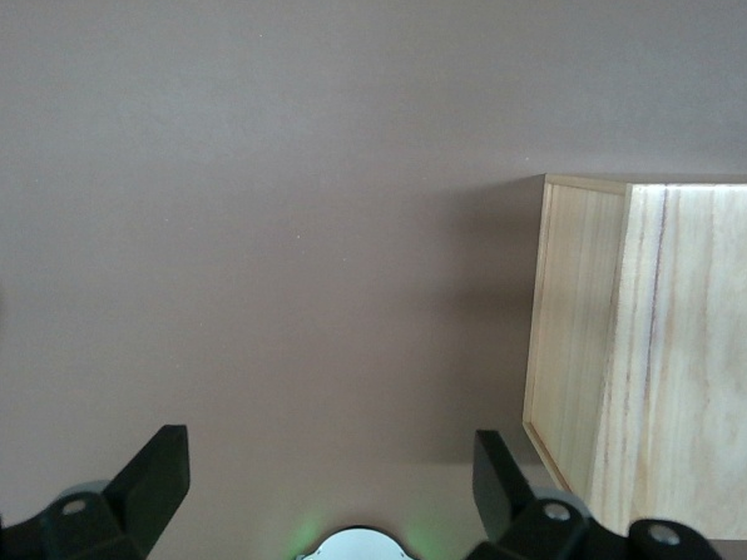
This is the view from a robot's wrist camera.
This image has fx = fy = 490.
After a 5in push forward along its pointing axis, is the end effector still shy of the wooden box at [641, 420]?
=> Yes
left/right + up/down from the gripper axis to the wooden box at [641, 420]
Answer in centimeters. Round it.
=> right: 27; down: 10
